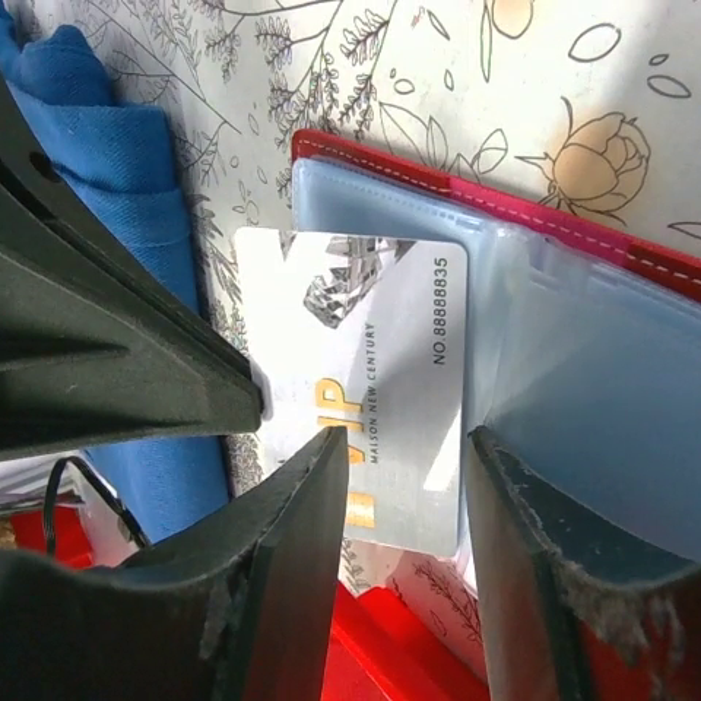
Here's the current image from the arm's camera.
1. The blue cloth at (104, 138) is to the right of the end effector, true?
no
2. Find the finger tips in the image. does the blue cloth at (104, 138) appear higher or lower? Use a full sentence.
The blue cloth at (104, 138) is higher in the image.
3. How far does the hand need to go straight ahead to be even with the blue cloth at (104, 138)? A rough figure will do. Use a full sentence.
Only counting the approach direction, the blue cloth at (104, 138) is forward of the fingertip plane by 12 centimetres.
